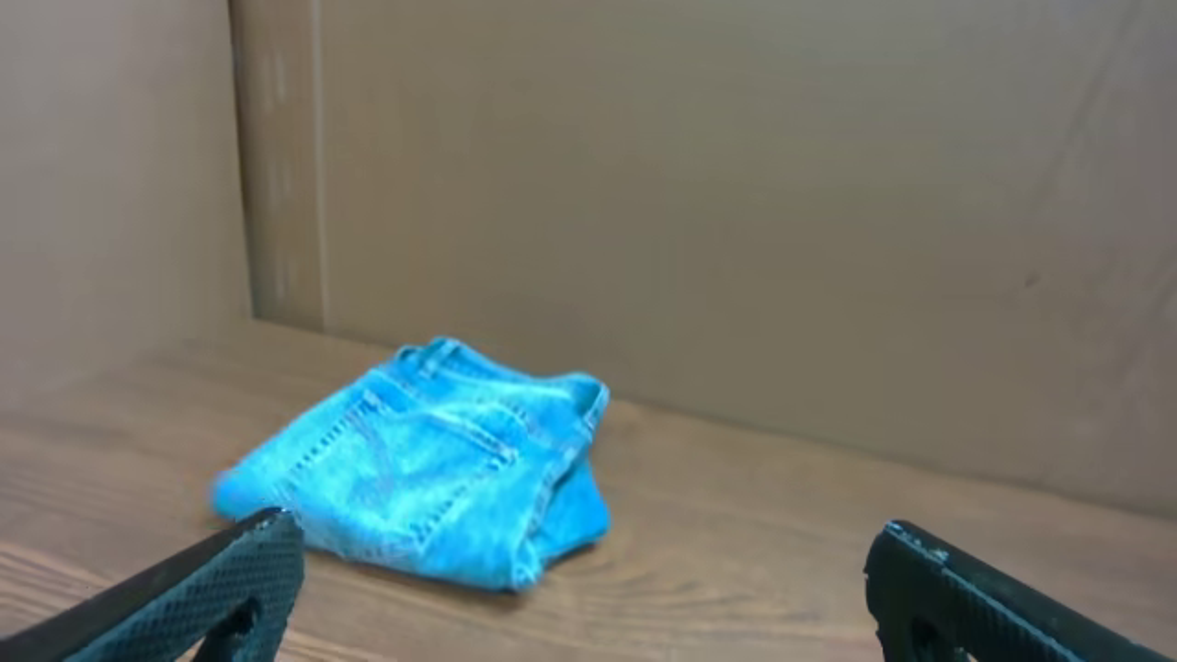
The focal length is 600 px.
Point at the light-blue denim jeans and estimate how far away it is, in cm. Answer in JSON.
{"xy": [427, 471], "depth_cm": 42.9}
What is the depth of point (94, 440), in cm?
47.1
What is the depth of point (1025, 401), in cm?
57.2
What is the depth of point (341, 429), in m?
0.44
